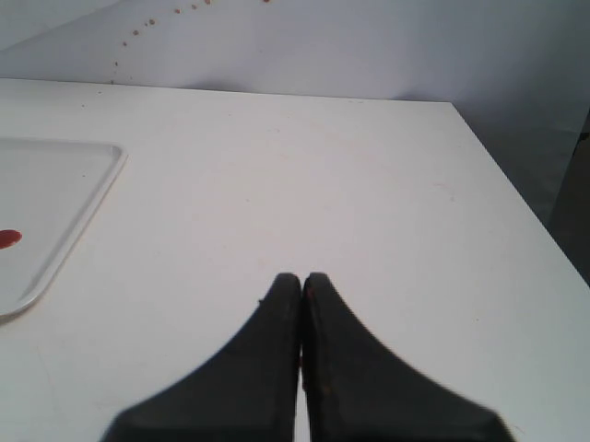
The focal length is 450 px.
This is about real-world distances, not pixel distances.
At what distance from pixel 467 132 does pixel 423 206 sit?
0.209 m

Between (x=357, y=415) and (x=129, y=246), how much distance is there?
1.202 feet

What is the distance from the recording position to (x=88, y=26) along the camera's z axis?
0.638 m

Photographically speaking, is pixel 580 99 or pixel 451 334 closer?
pixel 451 334

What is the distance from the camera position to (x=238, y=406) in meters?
0.058

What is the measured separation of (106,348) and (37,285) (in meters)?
0.086

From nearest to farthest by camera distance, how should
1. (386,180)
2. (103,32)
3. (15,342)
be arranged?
(15,342) < (386,180) < (103,32)

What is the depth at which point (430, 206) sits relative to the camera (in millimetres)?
465

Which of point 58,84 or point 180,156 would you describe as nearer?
point 180,156

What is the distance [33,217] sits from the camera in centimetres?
41.3

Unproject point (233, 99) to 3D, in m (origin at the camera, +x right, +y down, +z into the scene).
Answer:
(-0.088, -0.147, 0.660)

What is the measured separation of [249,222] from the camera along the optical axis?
42.6 centimetres

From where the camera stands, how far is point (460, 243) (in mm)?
419

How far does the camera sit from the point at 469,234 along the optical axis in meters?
0.431

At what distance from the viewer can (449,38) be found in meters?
0.630

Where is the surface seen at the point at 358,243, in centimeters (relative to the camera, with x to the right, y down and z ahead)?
(5.8, 3.8, 41.0)

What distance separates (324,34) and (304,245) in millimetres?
358
